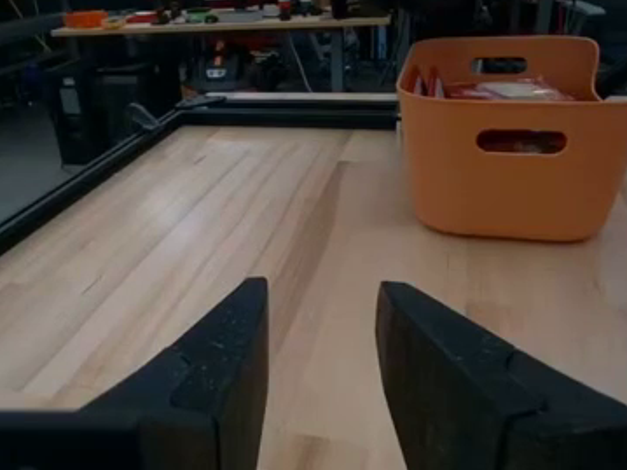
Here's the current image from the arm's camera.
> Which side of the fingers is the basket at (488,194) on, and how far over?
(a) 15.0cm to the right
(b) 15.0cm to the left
(a)
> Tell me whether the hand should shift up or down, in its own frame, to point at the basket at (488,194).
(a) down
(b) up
(a)
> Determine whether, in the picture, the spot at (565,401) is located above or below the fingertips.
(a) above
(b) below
(b)
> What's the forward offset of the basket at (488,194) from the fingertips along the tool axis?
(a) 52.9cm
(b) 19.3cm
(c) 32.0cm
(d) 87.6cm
(c)
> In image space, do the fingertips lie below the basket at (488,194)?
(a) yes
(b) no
(a)
